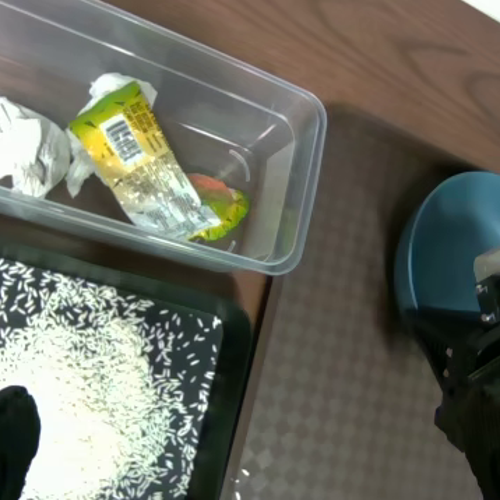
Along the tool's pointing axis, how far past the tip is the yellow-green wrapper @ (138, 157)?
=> 24.1cm.
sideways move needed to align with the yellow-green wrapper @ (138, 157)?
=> 7.5cm to the left.
